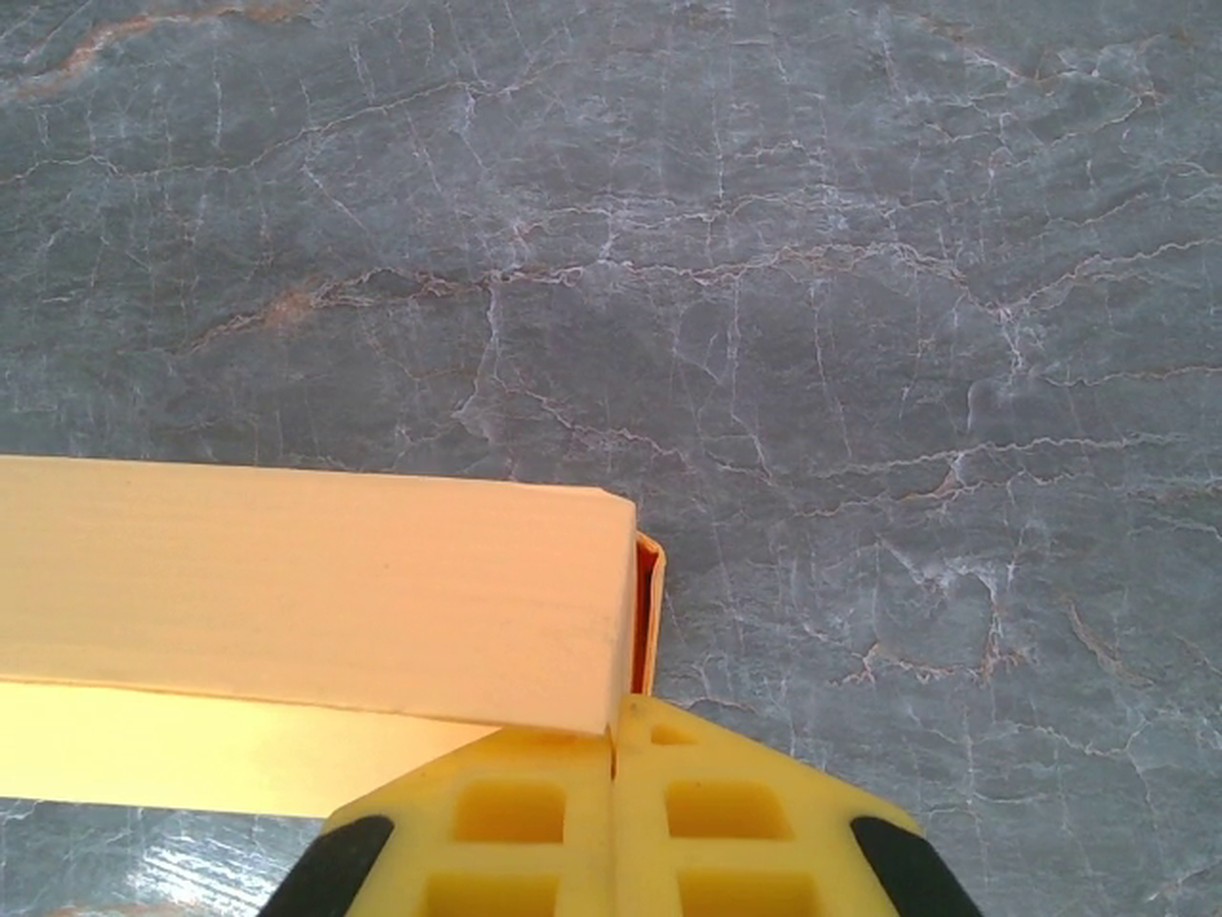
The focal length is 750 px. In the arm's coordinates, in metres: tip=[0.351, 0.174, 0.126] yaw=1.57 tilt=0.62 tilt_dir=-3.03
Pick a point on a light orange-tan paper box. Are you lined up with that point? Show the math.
Light orange-tan paper box: pixel (231, 639)
Going straight down, the gripper lands at: (653, 650)
Gap right in the image ≈ -0.044 m
Gap up in the image ≈ 0.012 m
Image right, in the arm's axes = (cos(yaw), sin(yaw)) = (cos(1.57), sin(1.57)) = (0.001, 1.000)
Image up, in the arm's axes = (-sin(yaw), cos(yaw)) = (-1.000, 0.001)
Move = gap right × image right + gap up × image up = -0.044 × (0.001, 1.000) + 0.012 × (-1.000, 0.001) = (-0.012, -0.044) m
Goal = tip + move = (0.351, 0.174) + (-0.012, -0.044) = (0.339, 0.130) m
Length of the move = √((-0.012)² + (-0.044)²) = 0.046 m
Lined up (within 0.02 m)? 0.046 ≥ 0.02, so no
